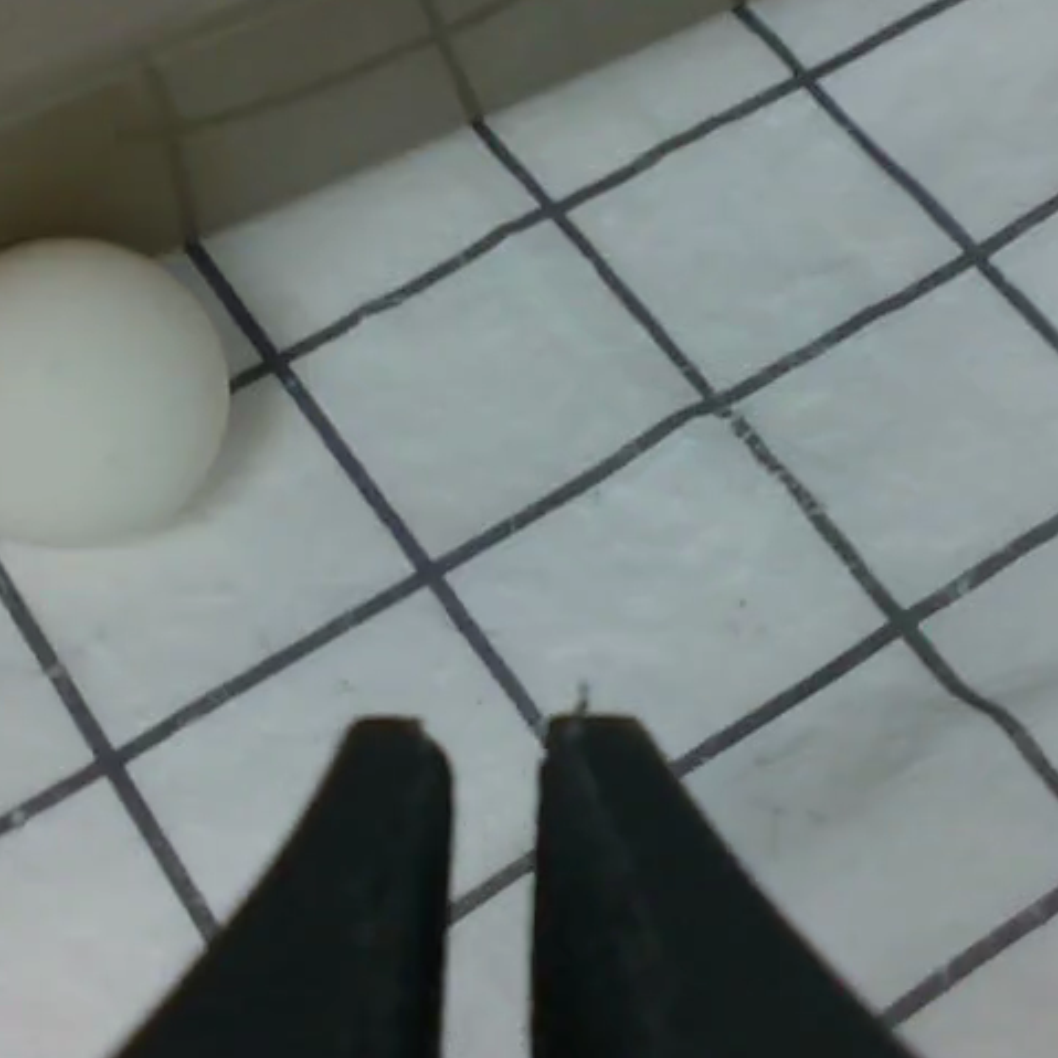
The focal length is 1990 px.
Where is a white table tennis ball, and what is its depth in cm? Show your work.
Pixel: (67, 372)
Edges: (67, 241), (67, 546)
Apparent size = 546 - 241 = 305 px
Actual size ≈ 3.9 cm
Distance = focal length * actual size / apparent size = 1990 * 3.9 / 305 = 25.4 cm
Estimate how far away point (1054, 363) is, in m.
0.28
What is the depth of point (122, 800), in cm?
24.7
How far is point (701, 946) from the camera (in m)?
0.09
